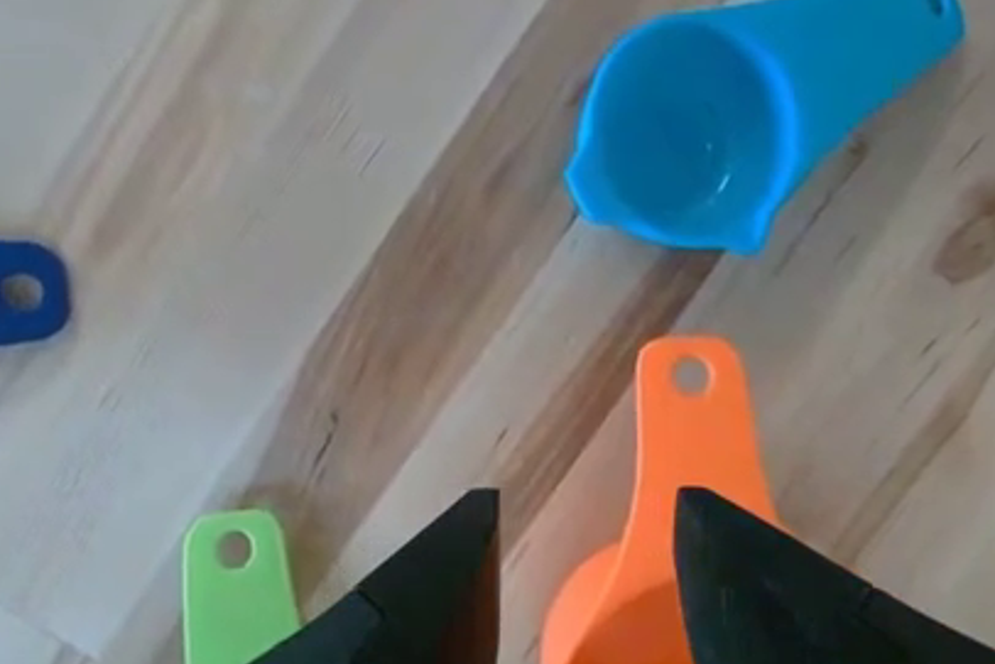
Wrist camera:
Projected onto the approach axis, the distance from the fingertips to the orange handle at (692, 420) comes to 9.6 cm.
The lateral shift required before the jaws line up with the orange handle at (692, 420) is 3.3 cm to the right.
